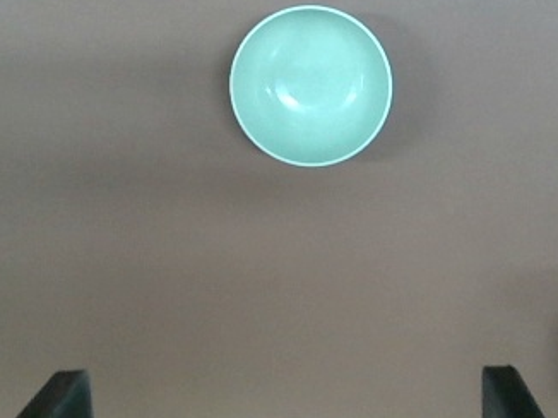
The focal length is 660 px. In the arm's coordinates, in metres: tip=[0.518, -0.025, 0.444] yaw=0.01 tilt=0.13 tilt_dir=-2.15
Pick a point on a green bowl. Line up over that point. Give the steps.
Green bowl: pixel (312, 79)
Spot straight below the gripper: (351, 91)
Gap right in the image ~ -0.035 m
Gap up in the image ~ 0.010 m
Image right, in the arm's axes = (cos(yaw), sin(yaw)) = (cos(0.01), sin(0.01)) = (1.000, 0.010)
Image up, in the arm's axes = (-sin(yaw), cos(yaw)) = (-0.010, 1.000)
Move = gap right * image right + gap up * image up = -0.035 * (1.000, 0.010) + 0.010 * (-0.010, 1.000) = (-0.035, 0.010) m
New position = tip + move = (0.518, -0.025) + (-0.035, 0.010) = (0.483, -0.015) m
Distance to move = sqrt((-0.035)**2 + 0.010**2) = 0.036 m
Lined up to begin with (within 0.02 m)? 0.036 >= 0.02, so no
